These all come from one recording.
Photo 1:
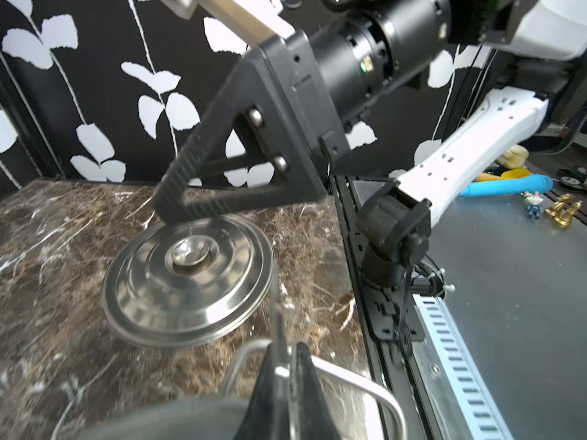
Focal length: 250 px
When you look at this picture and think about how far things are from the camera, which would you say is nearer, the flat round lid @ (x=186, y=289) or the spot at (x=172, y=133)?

flat round lid @ (x=186, y=289)

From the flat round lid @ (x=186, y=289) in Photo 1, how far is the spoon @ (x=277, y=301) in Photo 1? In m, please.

0.133

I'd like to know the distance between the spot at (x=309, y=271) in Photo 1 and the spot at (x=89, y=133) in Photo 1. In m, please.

0.619

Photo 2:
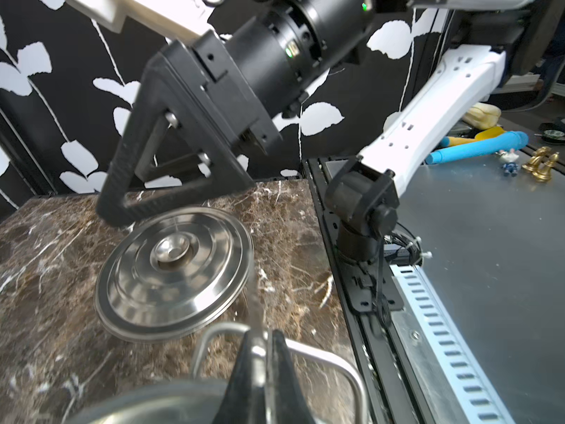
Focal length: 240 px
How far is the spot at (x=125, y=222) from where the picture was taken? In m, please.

0.120

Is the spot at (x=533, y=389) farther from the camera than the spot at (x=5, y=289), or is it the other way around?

spot at (x=5, y=289)

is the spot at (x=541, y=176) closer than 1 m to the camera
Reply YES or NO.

YES.

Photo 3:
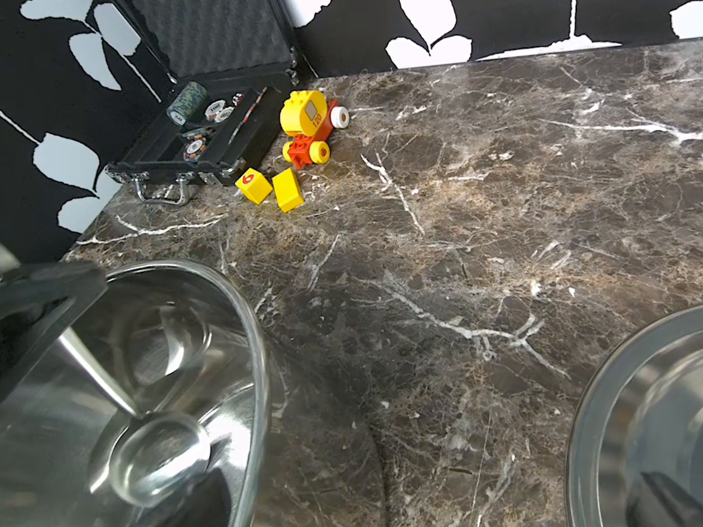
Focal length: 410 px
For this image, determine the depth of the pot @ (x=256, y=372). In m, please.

0.193

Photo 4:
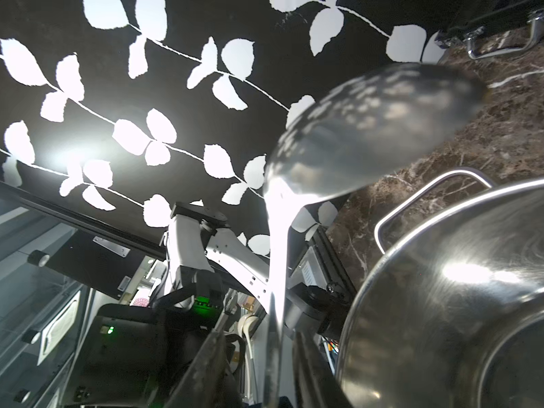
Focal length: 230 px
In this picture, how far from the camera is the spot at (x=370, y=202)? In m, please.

0.521

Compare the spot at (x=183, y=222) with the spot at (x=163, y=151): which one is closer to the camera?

spot at (x=183, y=222)

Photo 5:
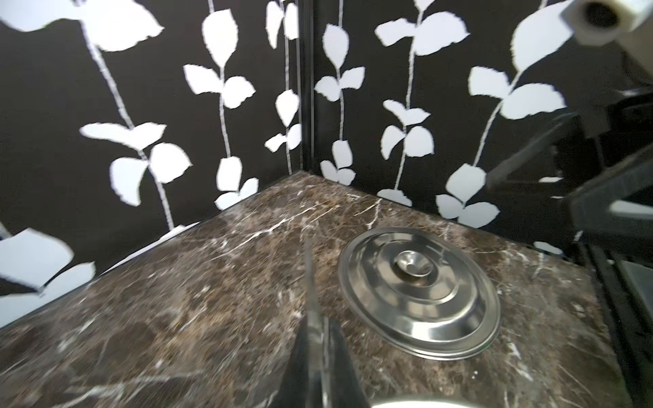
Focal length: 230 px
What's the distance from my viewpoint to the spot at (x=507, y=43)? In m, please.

0.443

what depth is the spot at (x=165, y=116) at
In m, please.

0.445

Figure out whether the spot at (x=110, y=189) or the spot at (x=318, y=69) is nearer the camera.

spot at (x=110, y=189)

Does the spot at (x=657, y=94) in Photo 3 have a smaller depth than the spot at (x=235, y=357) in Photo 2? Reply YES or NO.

NO.

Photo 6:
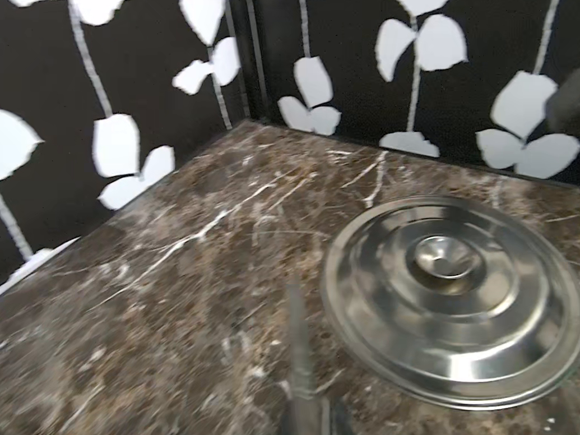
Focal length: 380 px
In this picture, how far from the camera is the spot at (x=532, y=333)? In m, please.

0.329

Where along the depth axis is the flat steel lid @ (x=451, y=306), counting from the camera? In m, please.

0.353

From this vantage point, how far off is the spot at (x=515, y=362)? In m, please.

0.313

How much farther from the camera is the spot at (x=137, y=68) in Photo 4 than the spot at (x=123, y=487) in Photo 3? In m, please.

0.149

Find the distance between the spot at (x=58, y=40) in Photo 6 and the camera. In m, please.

0.476

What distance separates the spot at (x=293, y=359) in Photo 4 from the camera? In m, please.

0.084

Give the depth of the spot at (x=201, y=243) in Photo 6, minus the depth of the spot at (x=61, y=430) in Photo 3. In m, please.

0.166

